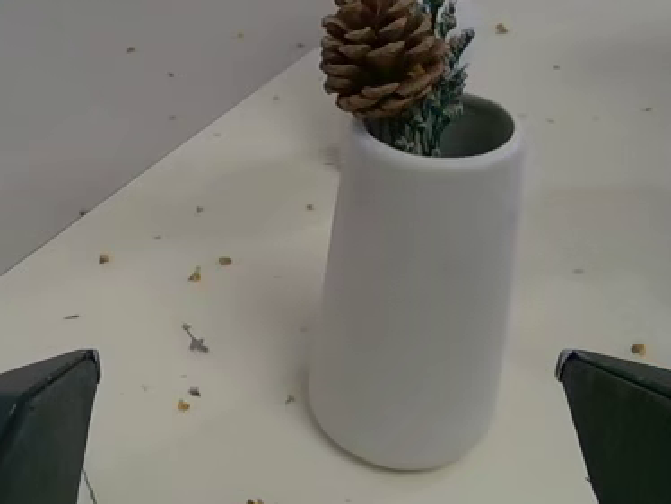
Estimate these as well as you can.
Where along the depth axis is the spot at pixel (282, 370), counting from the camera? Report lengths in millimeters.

approx. 326 millimeters

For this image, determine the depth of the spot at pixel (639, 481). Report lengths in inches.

approx. 3.4 inches

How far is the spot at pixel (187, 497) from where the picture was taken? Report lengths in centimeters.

approx. 27.1 centimeters

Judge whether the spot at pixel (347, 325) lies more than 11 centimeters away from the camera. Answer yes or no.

yes

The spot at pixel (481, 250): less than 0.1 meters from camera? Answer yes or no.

no

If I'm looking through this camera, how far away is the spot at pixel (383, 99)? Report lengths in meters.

approx. 0.219 meters

